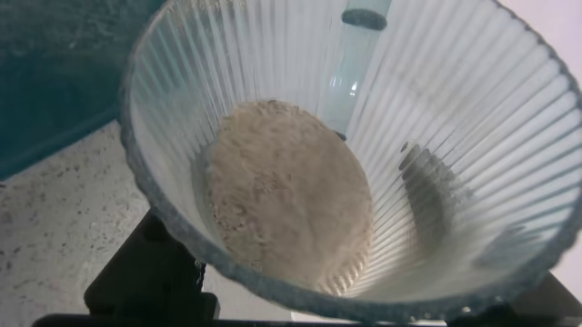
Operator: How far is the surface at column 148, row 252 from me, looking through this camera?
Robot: About 75 millimetres.
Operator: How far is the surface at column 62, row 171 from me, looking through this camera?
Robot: About 170 millimetres.
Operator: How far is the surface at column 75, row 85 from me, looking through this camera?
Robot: About 109 millimetres.
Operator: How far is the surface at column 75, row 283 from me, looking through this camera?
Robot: About 194 millimetres.
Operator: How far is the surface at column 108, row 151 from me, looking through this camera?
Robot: About 194 millimetres.
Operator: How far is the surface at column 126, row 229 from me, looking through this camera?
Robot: About 223 millimetres.
